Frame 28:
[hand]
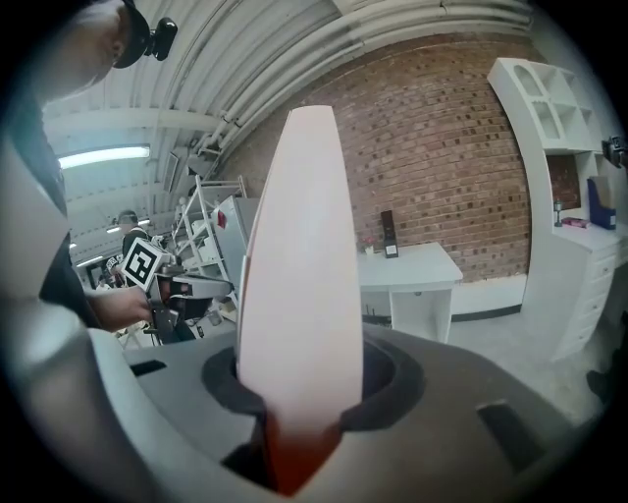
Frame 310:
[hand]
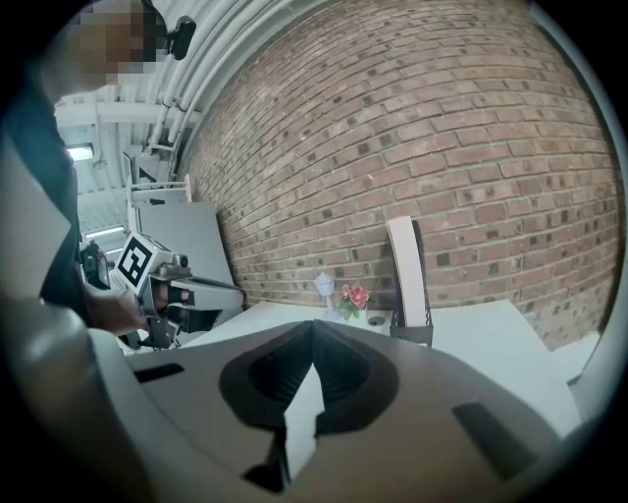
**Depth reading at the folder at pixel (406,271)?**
around 23.5 cm

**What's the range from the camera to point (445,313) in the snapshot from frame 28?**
around 62.6 cm

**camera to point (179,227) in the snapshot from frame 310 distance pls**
around 70.9 cm

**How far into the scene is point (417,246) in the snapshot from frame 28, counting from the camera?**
around 100.2 cm

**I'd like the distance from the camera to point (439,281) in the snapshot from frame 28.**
around 53.8 cm

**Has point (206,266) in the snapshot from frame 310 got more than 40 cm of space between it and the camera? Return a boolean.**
true

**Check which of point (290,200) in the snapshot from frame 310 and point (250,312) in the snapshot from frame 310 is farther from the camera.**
point (250,312) in the snapshot from frame 310

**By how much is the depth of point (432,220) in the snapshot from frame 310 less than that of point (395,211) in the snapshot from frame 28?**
68.0 cm

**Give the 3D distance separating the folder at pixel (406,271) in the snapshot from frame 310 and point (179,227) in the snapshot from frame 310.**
around 110.0 cm

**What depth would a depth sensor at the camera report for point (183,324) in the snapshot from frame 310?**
around 16.8 cm

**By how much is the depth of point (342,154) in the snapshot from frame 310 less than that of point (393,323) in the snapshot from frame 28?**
32.2 cm

